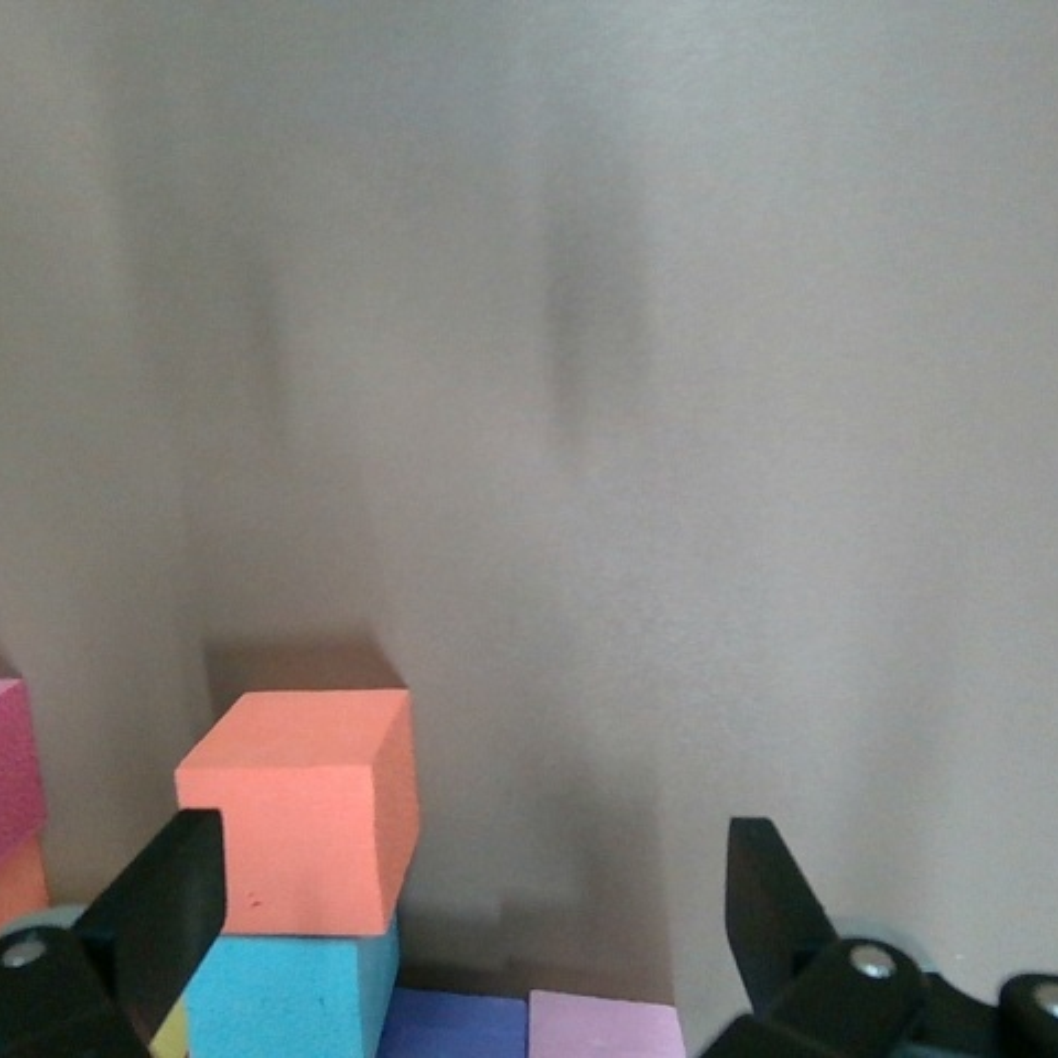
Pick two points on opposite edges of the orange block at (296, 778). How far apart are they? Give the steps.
Real span ~ 7.9 cm
Edge pixels: (294, 694), (301, 934)
Apparent span = sqrt((301 - 294)**2 + (934 - 694)**2) = 240 px
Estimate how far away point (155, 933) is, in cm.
12.3
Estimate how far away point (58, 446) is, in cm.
29.6
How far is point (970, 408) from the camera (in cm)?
28.5
